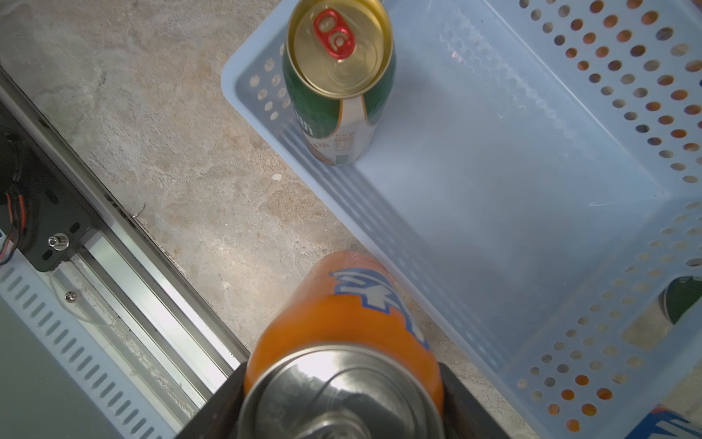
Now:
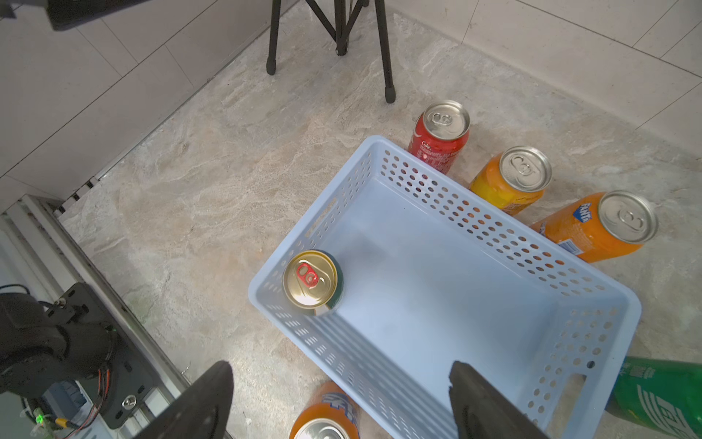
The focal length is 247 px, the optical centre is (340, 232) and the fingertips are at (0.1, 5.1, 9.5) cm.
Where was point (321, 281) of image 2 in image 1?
[358, 52]
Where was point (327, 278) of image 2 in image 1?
[369, 47]
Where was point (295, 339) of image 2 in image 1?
[299, 169]
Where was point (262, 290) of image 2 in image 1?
[246, 86]
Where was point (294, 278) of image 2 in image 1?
[310, 38]
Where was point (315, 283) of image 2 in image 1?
[348, 53]
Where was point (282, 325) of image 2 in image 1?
[278, 145]
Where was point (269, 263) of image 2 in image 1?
[258, 36]
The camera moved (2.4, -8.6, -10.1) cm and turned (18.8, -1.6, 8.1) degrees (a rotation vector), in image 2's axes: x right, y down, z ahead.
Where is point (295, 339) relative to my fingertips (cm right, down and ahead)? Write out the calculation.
Match in image 1: (299, 169)
Lens distortion: small, but non-square pixels can throw off triangulation
Depth ≈ 26.0 cm
Right of the camera ≈ -4.7 cm
Down from the camera ≈ 10.4 cm
Offset = (right, down, depth) - fingertips = (-4.7, 10.4, 26.0) - (0.1, 5.1, 9.5) = (-4.8, 5.3, 16.5) cm
If I closed now, would that point be between the fingertips? no
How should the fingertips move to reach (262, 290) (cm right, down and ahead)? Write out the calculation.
Match in image 1: (246, 86)
Lens distortion: small, but non-square pixels can throw off triangulation
Depth ≈ 29.0 cm
Right of the camera ≈ -9.1 cm
Down from the camera ≈ 6.3 cm
Offset = (right, down, depth) - fingertips = (-9.1, 6.3, 29.0) - (0.1, 5.1, 9.5) = (-9.2, 1.2, 19.5) cm
If I closed now, would that point be between the fingertips? no
